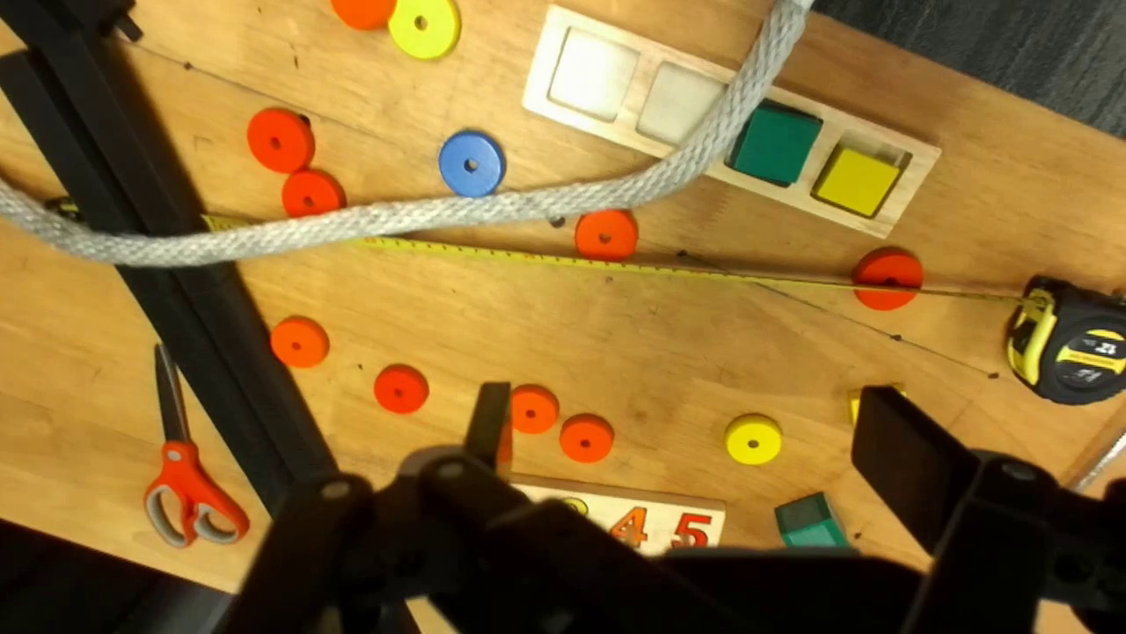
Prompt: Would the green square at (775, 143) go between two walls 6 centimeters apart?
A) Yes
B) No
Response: A

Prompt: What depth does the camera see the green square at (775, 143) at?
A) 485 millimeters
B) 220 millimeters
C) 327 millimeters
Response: C

